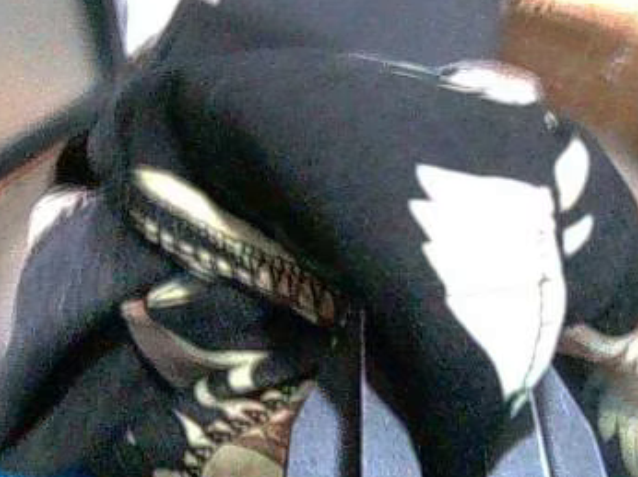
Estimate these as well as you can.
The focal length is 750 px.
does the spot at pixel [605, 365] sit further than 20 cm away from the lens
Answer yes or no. No
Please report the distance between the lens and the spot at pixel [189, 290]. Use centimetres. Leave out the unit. 12.1
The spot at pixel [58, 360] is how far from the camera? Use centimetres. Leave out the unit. 13.2
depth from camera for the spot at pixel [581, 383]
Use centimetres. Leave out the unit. 12.2
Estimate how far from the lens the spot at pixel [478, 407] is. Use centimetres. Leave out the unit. 7.0
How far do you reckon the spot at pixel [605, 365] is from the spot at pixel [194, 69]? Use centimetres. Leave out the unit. 8.0
